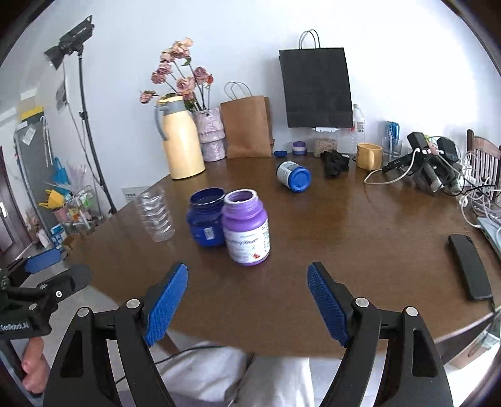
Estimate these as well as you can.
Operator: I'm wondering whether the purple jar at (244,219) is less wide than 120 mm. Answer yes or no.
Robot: yes
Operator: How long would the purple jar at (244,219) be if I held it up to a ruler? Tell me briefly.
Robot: Estimated 109 mm.
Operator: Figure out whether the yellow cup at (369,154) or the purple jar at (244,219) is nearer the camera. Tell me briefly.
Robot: The purple jar is nearer.
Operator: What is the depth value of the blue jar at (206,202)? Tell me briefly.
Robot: Looks like 314 mm.
